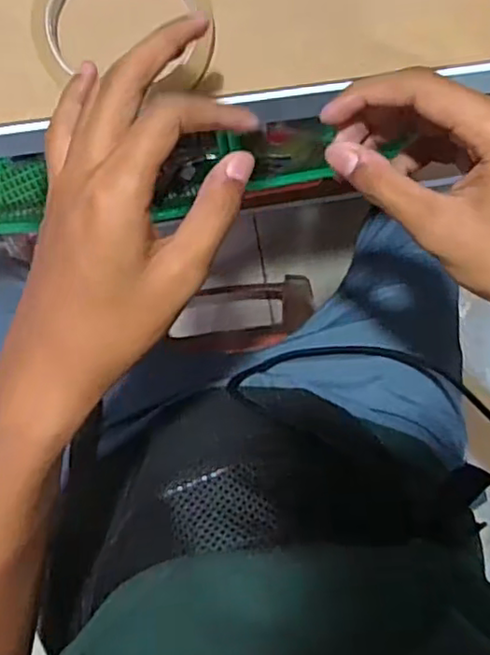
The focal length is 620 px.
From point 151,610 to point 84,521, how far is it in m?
0.179

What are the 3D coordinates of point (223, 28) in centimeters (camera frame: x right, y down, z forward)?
(-1.2, -17.0, 32.8)

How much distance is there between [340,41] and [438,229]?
0.152 metres

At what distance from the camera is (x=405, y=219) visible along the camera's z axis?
266 millimetres

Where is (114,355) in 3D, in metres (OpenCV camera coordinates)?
(-0.053, 0.009, 0.259)

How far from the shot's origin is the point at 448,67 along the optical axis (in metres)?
0.344

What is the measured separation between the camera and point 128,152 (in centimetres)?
23.5

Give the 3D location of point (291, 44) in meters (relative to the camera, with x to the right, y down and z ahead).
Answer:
(0.027, -0.165, 0.337)

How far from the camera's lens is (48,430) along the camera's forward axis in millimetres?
266

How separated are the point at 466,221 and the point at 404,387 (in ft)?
1.045

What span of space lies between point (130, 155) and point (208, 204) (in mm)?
40

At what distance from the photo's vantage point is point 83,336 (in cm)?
24.9

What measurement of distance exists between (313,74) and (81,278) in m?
0.192

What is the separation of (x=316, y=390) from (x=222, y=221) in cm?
30.0

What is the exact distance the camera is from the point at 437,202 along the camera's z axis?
258 mm

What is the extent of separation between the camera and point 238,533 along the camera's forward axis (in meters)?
0.389

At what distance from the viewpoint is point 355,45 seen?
0.341m

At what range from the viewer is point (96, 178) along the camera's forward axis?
9.18 inches
